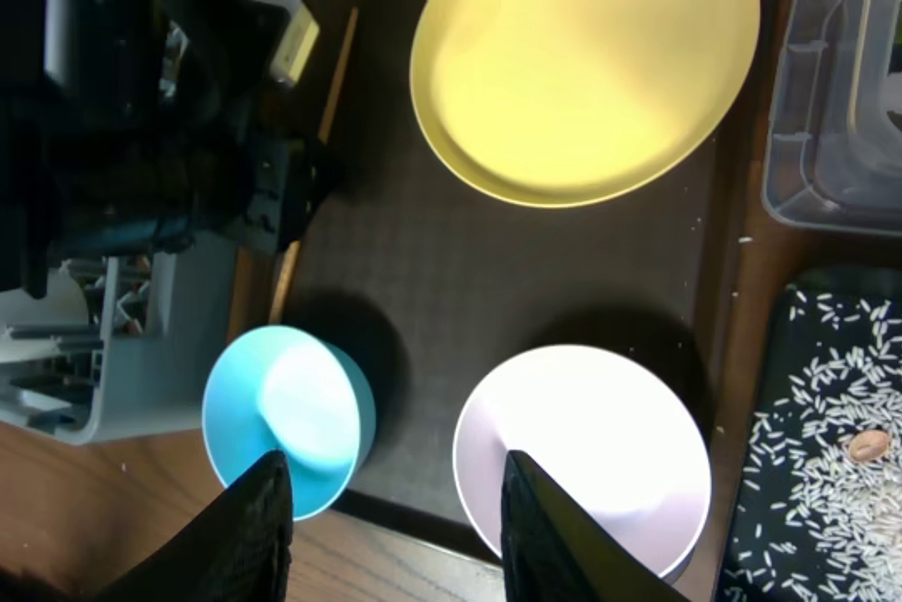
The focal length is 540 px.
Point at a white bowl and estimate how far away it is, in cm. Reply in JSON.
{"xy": [570, 403], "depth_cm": 29.5}
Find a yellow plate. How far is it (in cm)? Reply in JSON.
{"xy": [573, 91], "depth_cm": 31.5}
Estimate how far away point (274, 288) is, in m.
0.397
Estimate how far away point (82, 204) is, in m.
0.212
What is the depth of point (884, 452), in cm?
24.7
